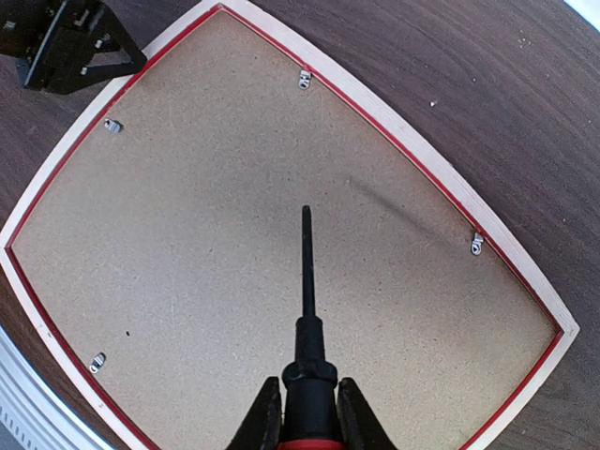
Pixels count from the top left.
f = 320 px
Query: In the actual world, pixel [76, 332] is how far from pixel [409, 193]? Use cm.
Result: 28.7
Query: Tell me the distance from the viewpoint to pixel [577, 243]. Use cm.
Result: 21.6
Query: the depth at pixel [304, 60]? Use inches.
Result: 8.6
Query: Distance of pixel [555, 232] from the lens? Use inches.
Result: 8.6
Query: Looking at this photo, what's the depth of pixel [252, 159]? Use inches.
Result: 8.6
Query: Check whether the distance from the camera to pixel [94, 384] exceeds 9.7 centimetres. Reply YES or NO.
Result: YES
